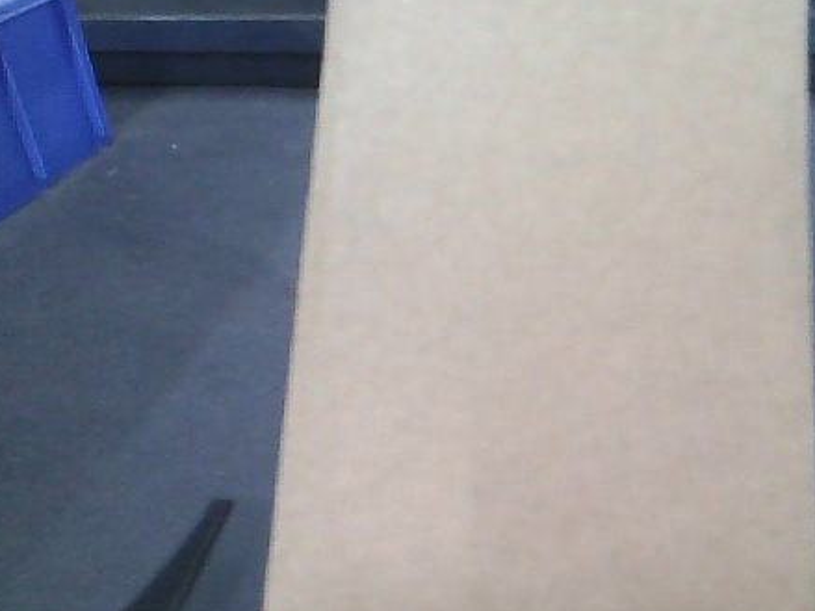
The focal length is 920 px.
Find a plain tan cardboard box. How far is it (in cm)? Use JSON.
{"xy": [544, 569], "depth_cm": 8.1}
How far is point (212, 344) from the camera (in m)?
0.64
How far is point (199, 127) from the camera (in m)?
0.99
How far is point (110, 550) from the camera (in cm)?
48.7
